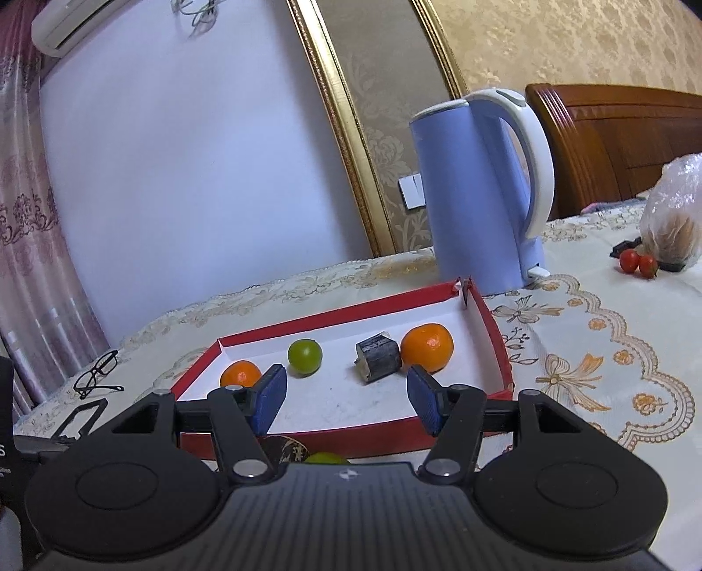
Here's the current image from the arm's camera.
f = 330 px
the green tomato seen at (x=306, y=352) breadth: 3 centimetres
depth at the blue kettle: 33 centimetres
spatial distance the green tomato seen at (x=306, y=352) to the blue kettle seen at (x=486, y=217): 24 centimetres
